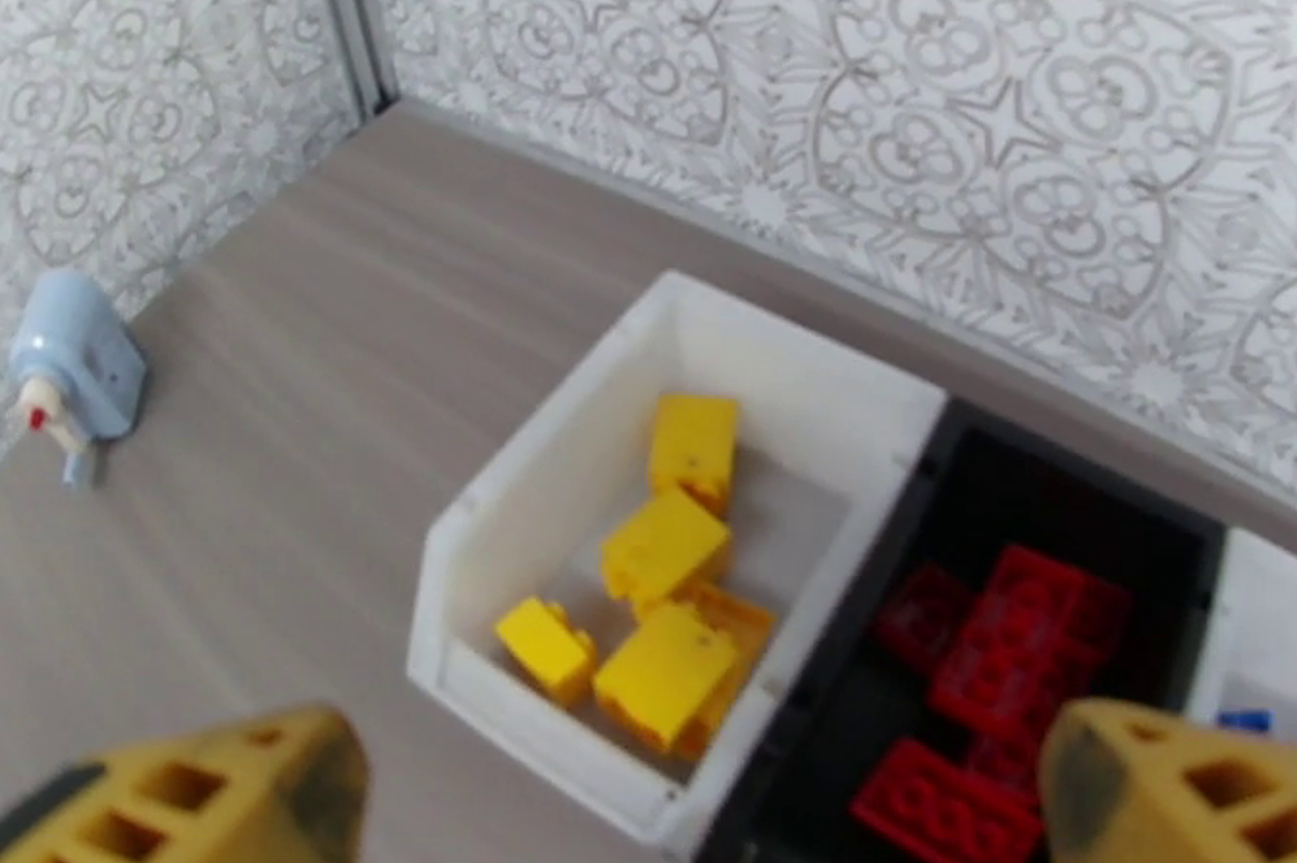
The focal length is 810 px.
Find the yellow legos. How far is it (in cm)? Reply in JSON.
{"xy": [663, 592], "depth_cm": 28.2}
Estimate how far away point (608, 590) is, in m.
0.314
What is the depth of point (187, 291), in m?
0.432
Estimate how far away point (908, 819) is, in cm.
23.5
